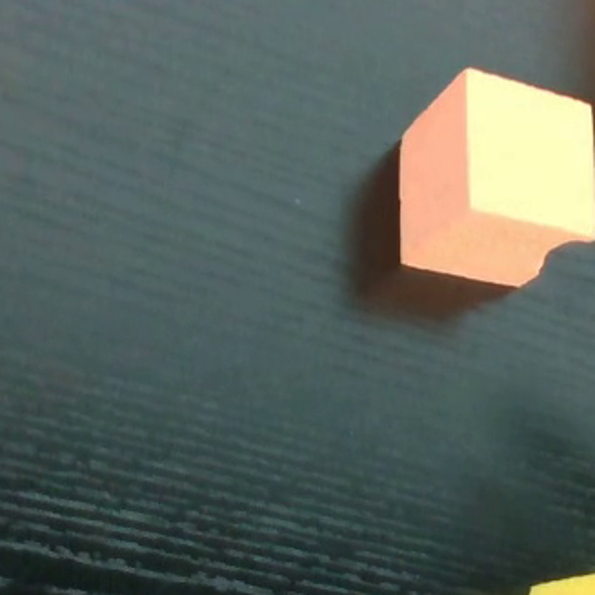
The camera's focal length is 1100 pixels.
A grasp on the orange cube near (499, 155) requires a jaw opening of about 5 cm.
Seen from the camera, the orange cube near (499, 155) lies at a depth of 26 cm.
